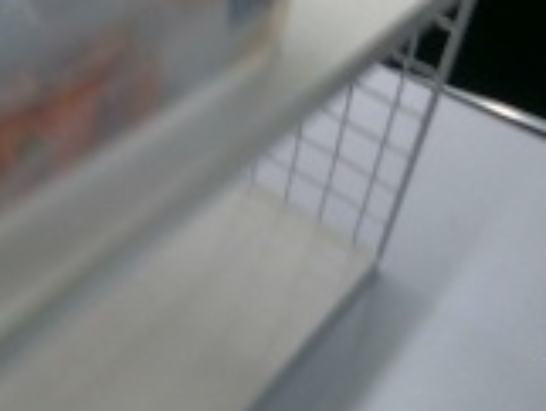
Query: Find the depth of pixel x=89, y=212.
1. 5.2 in
2. 7.3 in
Result: 2
Query: Out of pixel x=303, y=79 and pixel x=378, y=354, which is closer in?
1. pixel x=378, y=354
2. pixel x=303, y=79
Result: 2
Query: Looking from the camera, how much further away is pixel x=306, y=174 than pixel x=188, y=320?
1. 2.8 in
2. 4.7 in
Result: 2
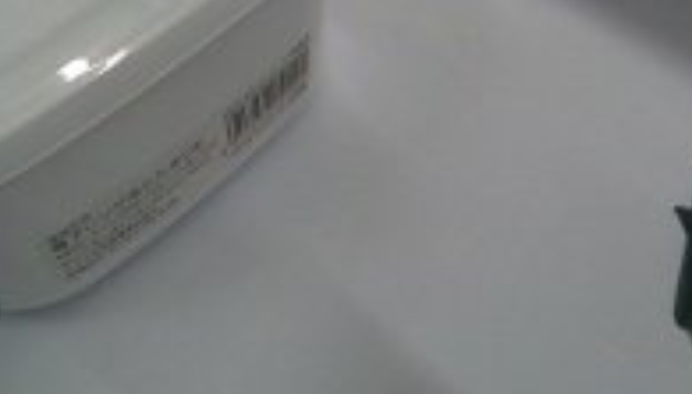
Query: Find the depth of pixel x=260, y=143.
1. 3.1 in
2. 6.8 in
3. 14.7 in
Result: 2
Query: Out of pixel x=530, y=1 and pixel x=562, y=243, which is closer in?
1. pixel x=530, y=1
2. pixel x=562, y=243
Result: 2
Query: Looking from the camera, how much further away is pixel x=505, y=8 than pixel x=420, y=346?
1. 1.0 in
2. 0.5 in
3. 0.3 in
4. 1.9 in
Result: 4
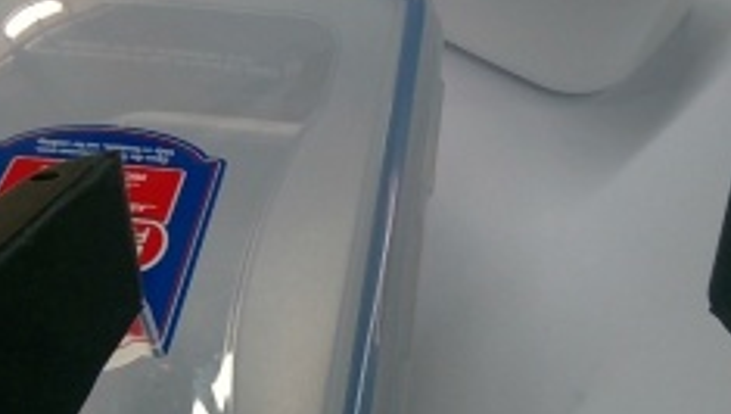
Query: Find the depth of pixel x=567, y=334.
1. 7.4 in
2. 13.0 in
Result: 1
Query: Out of pixel x=7, y=356 and pixel x=645, y=147, which is closer in?
1. pixel x=7, y=356
2. pixel x=645, y=147
Result: 1
Query: Looking from the camera, how much further away is pixel x=617, y=188 than pixel x=10, y=393?
1. 5.9 in
2. 11.0 in
Result: 1
